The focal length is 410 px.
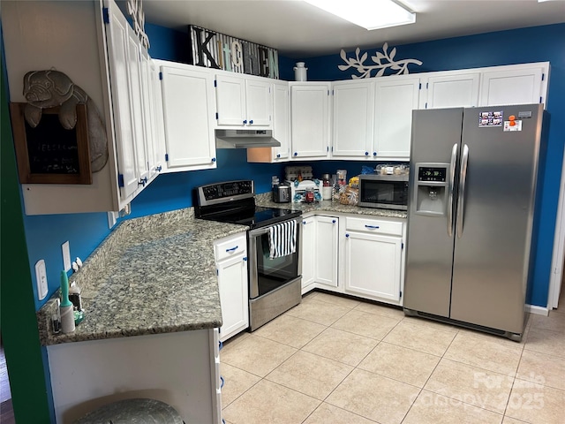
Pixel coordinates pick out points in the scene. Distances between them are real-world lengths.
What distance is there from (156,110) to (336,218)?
2.04 meters

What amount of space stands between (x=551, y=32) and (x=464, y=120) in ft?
3.81

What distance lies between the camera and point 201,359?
1762 mm

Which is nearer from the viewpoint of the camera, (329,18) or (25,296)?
(25,296)

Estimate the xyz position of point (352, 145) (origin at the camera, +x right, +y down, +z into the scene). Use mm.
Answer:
(727, -690, 4223)

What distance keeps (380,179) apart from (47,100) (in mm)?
3074

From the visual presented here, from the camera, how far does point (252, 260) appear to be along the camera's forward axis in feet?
10.9

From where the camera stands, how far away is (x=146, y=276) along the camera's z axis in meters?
2.25

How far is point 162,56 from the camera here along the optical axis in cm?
325

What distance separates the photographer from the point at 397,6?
2.78 metres

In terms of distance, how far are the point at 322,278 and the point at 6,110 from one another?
335 cm

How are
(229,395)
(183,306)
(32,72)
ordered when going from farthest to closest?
1. (229,395)
2. (183,306)
3. (32,72)

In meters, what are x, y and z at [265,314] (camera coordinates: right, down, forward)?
(-0.15, 0.90, 3.56)

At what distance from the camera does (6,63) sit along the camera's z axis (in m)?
1.35

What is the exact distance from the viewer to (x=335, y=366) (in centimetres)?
296

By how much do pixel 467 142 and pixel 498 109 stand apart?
31cm

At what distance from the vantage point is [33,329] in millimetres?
1513

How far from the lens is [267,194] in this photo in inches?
176

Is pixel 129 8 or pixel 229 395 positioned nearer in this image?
pixel 129 8

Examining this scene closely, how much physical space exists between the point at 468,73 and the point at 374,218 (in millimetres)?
1490

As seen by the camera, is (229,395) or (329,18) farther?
(329,18)

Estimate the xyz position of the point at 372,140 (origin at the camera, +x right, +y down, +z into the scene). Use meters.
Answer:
(0.91, -0.72, 4.09)

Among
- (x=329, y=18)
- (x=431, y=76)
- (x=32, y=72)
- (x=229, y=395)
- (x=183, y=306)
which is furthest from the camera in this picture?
(x=431, y=76)
